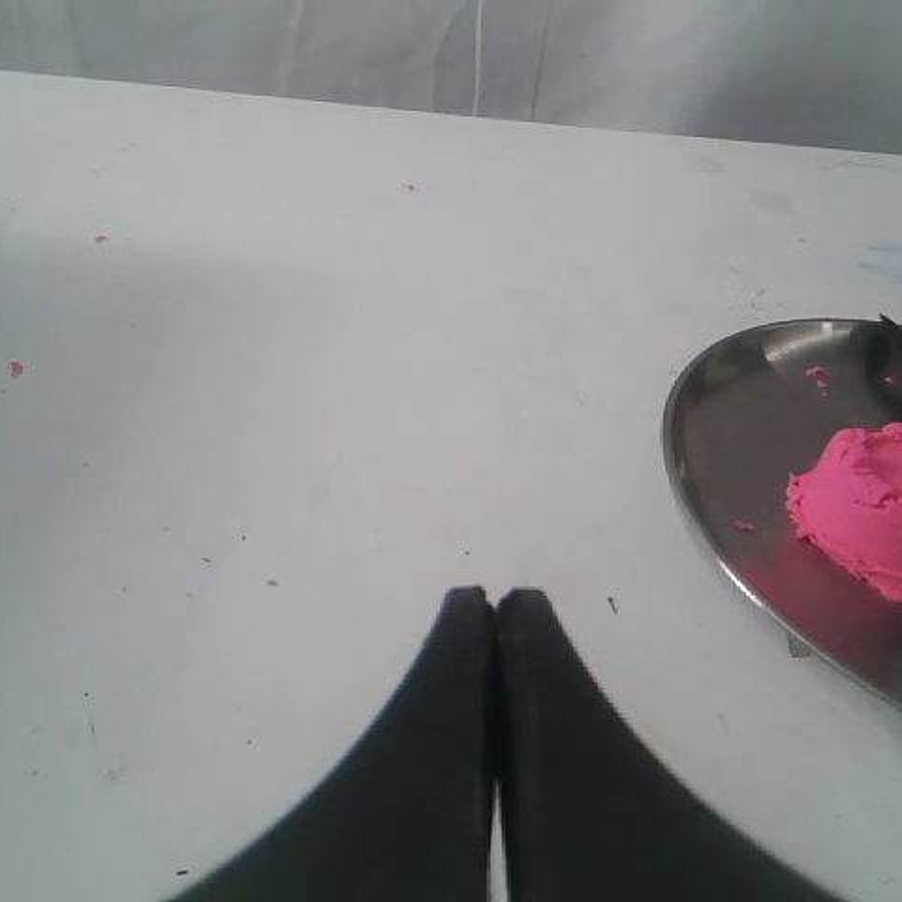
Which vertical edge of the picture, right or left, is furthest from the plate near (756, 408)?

Left

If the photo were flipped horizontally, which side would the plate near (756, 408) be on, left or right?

Left

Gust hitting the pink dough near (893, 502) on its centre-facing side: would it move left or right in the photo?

Right

